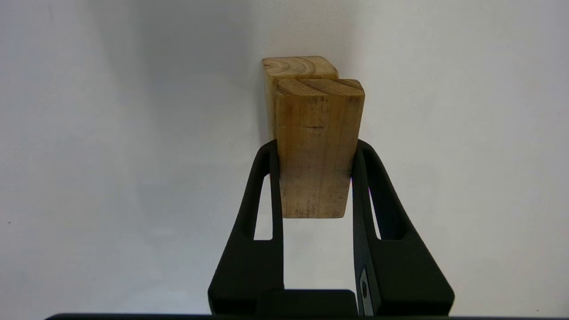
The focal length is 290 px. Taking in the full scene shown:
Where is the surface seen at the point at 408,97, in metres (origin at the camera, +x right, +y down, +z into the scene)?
(0.087, -0.046, 0.201)

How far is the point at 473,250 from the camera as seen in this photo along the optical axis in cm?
29.3

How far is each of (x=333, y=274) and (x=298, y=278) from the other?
3.3 cm

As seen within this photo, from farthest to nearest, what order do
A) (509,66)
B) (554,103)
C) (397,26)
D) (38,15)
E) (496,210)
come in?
(496,210)
(554,103)
(509,66)
(397,26)
(38,15)

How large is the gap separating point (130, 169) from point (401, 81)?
0.632 ft

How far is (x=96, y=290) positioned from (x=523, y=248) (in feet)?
1.367

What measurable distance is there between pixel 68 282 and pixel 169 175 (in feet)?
0.430

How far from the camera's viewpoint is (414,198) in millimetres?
247

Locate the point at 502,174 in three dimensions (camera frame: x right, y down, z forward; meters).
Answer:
(0.191, 0.011, 0.250)

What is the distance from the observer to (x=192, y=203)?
214mm

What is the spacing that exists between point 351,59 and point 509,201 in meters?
0.216

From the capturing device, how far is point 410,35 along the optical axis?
181 mm

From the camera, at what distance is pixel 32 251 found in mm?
208

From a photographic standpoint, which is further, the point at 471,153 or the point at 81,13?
the point at 471,153

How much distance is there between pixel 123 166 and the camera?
190 mm

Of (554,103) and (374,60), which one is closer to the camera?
(374,60)

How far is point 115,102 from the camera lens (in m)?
0.171

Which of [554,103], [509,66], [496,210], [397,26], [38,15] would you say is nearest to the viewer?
[38,15]

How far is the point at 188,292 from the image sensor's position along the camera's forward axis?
25.8 cm

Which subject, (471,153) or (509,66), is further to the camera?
(471,153)

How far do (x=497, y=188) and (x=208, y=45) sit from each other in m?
0.271

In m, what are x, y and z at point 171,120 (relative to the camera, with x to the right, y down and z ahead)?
(-0.072, -0.026, 0.182)

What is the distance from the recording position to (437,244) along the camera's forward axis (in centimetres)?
28.1
